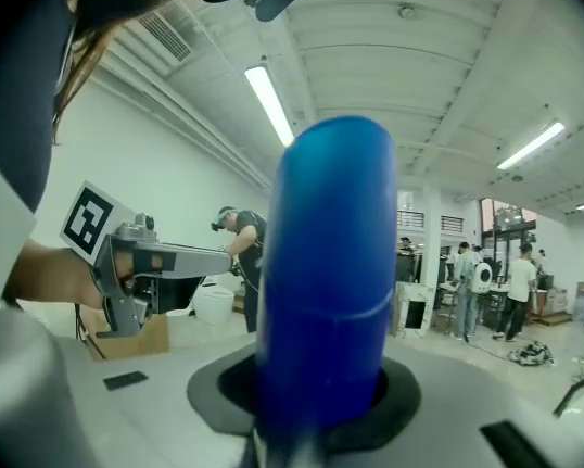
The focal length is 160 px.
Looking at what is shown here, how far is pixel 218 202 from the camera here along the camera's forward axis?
112.42 inches

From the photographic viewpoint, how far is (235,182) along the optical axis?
10.497ft

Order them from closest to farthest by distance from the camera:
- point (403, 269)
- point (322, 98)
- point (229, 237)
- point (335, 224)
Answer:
point (335, 224) < point (322, 98) < point (403, 269) < point (229, 237)

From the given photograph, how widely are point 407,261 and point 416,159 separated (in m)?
1.85

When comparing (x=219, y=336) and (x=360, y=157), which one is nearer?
(x=360, y=157)

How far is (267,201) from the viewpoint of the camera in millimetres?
4475

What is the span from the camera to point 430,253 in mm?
2269

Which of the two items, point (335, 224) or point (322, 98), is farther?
point (322, 98)

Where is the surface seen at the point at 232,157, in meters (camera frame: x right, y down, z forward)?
(-0.980, -1.255, 2.545)

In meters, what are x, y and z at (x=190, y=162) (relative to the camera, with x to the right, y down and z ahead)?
(-1.519, -1.081, 2.186)

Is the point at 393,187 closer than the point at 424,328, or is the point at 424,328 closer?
the point at 393,187

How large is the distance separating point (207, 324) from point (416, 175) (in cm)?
424.7

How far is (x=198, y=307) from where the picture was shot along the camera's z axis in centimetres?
206.8

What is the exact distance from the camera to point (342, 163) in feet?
0.25

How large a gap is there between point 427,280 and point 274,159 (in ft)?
11.98

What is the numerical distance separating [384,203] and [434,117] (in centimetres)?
263.3

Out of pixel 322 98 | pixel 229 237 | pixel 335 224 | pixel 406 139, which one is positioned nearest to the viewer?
pixel 335 224

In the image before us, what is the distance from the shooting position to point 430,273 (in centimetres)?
221.7

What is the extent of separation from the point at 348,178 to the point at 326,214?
0.070 feet

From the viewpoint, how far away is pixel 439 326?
2.11m

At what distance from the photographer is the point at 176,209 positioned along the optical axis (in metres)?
2.06

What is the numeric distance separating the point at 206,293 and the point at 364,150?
254.2 centimetres

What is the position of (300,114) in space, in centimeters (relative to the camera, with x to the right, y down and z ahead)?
(8.6, -159.5, 194.6)
